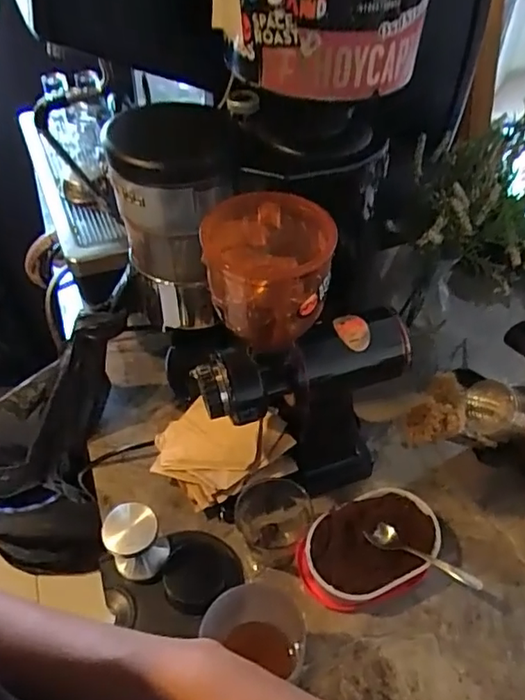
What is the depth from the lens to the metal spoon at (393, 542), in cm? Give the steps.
Edge pixels: (365, 531), (483, 589)
Real size across the line of sight ≈ 13.9 cm
Size in pixels = √((483 − 365)² + (589 − 531)²) = 131 px
Focal length ≈ 550 px
Depth = focal length × real size / size in pixels = 550 × 13.9 / 131 = 58.4 cm
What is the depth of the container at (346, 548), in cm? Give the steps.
Edge pixels: (301, 580), (438, 517)
Real size across the line of sight ≈ 16.3 cm
Size in pixels = √((438 − 301)² + (580 − 517)²) = 151 px
Depth = focal length × real size / size in pixels = 550 × 16.3 / 151 = 59.4 cm
